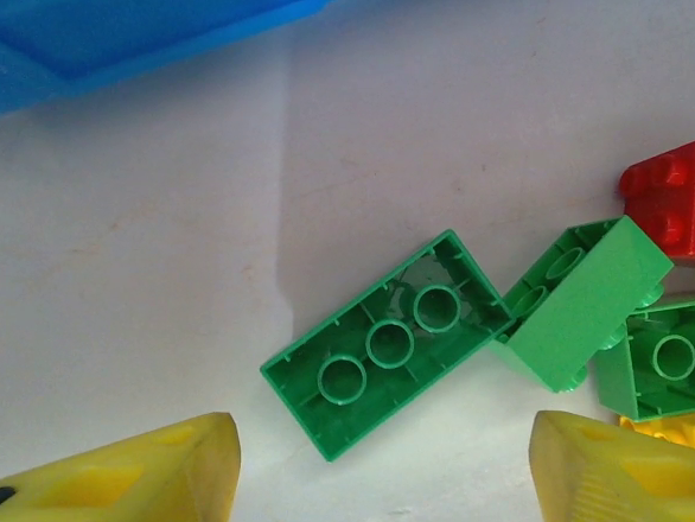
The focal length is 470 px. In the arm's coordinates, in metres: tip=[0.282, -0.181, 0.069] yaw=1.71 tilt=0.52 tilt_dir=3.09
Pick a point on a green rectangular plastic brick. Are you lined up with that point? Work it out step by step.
Green rectangular plastic brick: pixel (388, 347)
Where the gripper would land: (370, 398)
Gap right in the image ≈ 0.005 m
Gap up in the image ≈ 0.013 m
Image right, in the arm's axes = (cos(yaw), sin(yaw)) = (cos(1.71), sin(1.71)) = (-0.139, 0.990)
Image up, in the arm's axes = (-sin(yaw), cos(yaw)) = (-0.990, -0.139)
Move = gap right × image right + gap up × image up = 0.005 × (-0.139, 0.990) + 0.013 × (-0.990, -0.139) = (-0.014, 0.003) m
Goal = tip + move = (0.282, -0.181) + (-0.014, 0.003) = (0.268, -0.178) m
Length of the move = √((-0.014)² + 0.003²) = 0.014 m
Lined up (within 0.02 m)? 0.014 < 0.02, so yes
